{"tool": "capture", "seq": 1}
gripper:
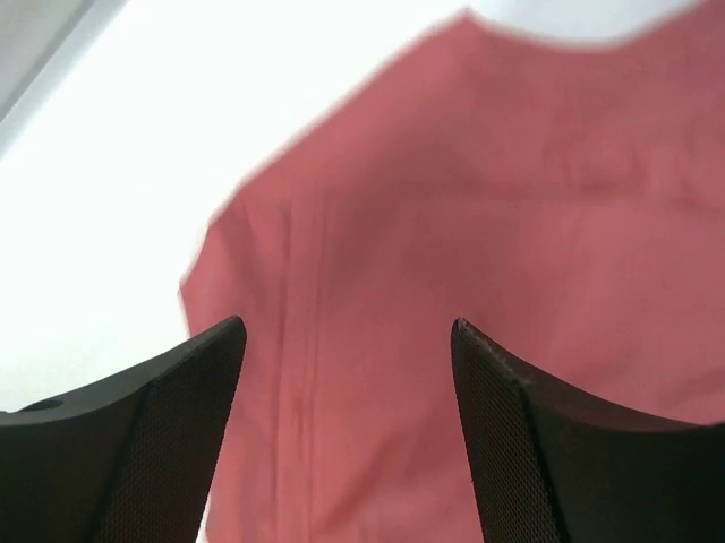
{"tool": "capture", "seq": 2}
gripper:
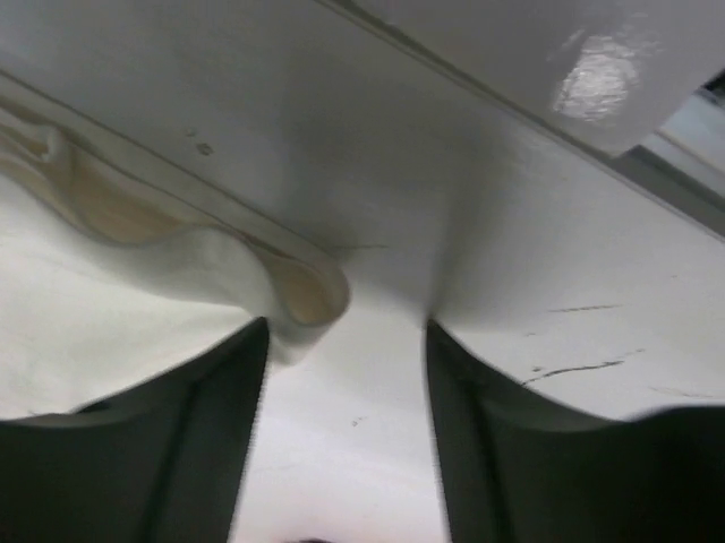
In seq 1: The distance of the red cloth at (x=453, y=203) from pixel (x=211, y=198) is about 14.8 cm.
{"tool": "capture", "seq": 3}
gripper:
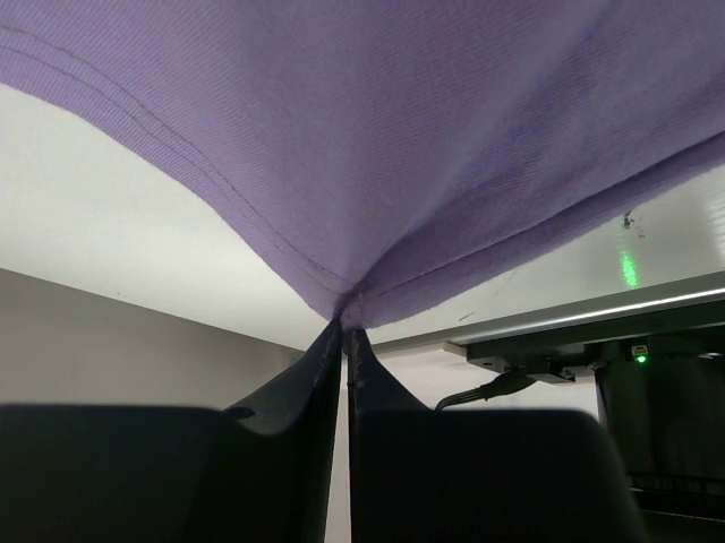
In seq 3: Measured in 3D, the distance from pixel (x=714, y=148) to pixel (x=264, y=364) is 36.4 cm.
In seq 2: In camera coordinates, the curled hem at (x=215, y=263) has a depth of 12.9 cm.
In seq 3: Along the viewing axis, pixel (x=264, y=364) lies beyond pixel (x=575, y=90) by 32.0 cm.
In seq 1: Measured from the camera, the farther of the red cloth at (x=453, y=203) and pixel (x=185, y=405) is the red cloth at (x=453, y=203).
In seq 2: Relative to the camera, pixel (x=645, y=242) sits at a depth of 11.2 cm.
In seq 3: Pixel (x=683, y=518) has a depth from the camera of 16.3 cm.
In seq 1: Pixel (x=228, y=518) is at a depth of 28.4 cm.
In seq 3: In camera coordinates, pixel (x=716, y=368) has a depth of 18.6 cm.
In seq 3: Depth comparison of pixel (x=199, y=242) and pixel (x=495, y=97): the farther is pixel (x=199, y=242).
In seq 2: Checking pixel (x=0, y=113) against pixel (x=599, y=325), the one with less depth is pixel (x=0, y=113).
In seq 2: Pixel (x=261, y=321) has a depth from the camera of 13.7 cm.
